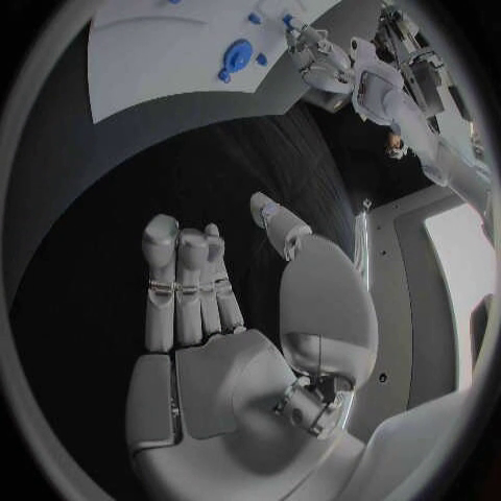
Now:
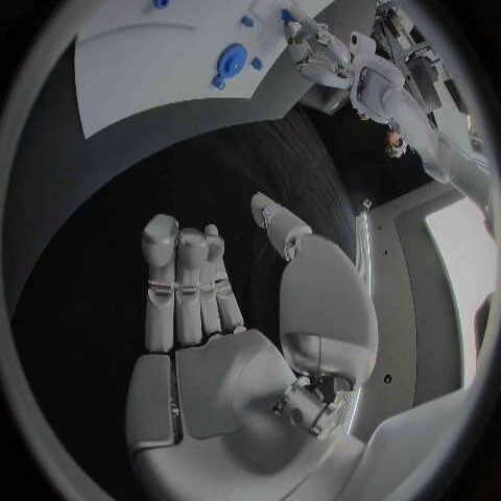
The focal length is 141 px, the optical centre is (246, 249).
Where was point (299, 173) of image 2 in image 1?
[299, 170]
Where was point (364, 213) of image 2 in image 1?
[364, 213]
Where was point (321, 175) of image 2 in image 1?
[322, 173]
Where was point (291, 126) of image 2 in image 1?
[293, 122]
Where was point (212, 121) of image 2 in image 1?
[216, 114]
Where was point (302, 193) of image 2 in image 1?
[302, 190]
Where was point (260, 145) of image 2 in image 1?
[262, 140]
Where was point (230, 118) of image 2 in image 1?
[233, 111]
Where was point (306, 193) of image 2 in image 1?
[306, 190]
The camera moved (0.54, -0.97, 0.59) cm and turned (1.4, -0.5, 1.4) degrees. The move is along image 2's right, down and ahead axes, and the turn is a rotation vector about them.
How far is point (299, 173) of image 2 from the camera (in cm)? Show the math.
Match in image 1: (299, 170)
Lens distortion: too large to triangulate
Estimated depth ≈ 128.8 cm
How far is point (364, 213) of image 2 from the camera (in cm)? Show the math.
Match in image 1: (364, 213)
Lens distortion: too large to triangulate
Estimated depth ≈ 251.6 cm
